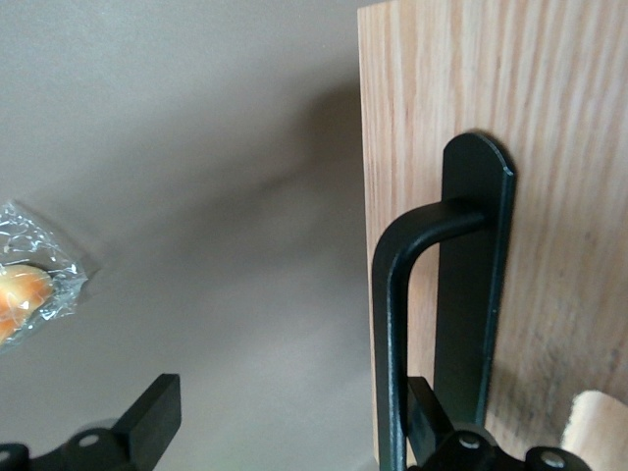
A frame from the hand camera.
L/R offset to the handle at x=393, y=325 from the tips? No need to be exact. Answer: 4 centimetres to the right
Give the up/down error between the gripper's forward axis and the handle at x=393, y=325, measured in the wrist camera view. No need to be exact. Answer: 3 centimetres up
